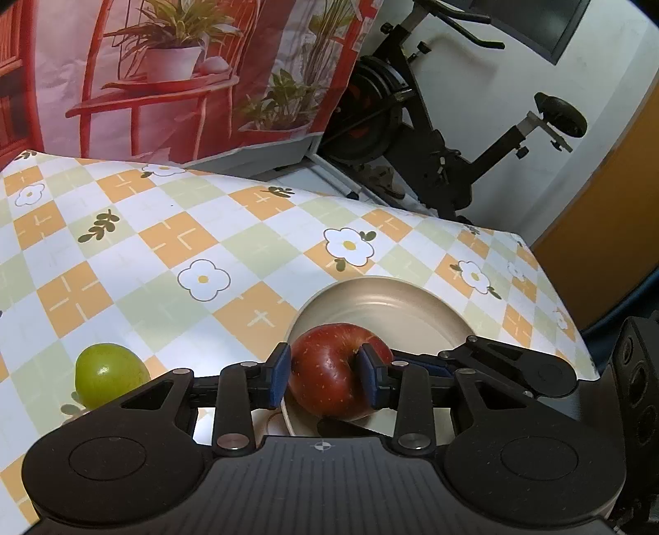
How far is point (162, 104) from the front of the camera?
56.4 centimetres

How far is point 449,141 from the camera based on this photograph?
1216 millimetres

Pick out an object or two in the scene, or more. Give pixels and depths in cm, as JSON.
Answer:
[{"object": "exercise bike", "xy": [432, 144], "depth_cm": 94.9}, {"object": "red apple", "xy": [329, 378], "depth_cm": 14.8}, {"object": "beige plate", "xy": [383, 284], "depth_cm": 26.8}]

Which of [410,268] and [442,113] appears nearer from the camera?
[410,268]

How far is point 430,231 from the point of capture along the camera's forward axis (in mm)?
408

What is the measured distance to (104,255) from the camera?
0.707 feet

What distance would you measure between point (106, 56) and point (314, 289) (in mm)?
607

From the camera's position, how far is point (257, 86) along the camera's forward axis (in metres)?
0.75

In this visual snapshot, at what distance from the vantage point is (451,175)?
104.9 centimetres

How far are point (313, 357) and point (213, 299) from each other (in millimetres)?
115

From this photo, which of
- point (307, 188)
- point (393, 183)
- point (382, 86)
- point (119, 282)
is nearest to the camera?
point (119, 282)

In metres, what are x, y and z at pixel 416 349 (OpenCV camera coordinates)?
(0.082, 0.062, 0.258)

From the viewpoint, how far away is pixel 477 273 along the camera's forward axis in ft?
1.25

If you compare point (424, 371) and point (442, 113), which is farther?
point (442, 113)

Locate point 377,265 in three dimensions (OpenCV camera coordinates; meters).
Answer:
(0.056, -0.014, 0.321)

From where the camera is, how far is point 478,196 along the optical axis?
1.27 metres

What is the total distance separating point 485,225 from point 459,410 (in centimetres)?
146.8

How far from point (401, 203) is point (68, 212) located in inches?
52.93
